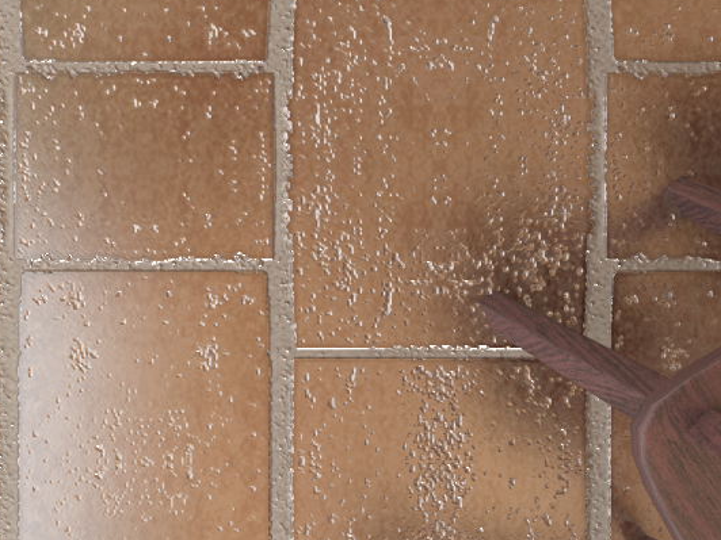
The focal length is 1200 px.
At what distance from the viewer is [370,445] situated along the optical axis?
1.68 metres

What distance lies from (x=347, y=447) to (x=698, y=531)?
2.92ft

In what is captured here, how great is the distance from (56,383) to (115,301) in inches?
5.6

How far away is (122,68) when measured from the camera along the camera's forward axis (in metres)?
1.65

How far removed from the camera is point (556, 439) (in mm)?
1684

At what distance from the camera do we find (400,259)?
1668mm

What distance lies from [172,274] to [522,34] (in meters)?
0.59

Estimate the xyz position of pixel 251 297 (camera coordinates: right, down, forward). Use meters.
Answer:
(-0.15, 0.04, 1.67)

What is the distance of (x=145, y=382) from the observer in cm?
167

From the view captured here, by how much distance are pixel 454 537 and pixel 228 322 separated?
1.42 feet

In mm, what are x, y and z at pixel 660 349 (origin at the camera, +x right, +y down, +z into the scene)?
(415, 110, 1682)

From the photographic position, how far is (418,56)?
1.66 m

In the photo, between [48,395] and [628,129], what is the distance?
2.90ft

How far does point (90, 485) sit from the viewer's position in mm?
1672

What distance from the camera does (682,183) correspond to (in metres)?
1.64

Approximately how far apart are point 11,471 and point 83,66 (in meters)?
0.57

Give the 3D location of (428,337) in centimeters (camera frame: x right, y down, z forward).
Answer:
(9, 9, 167)

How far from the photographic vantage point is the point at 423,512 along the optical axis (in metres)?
1.68
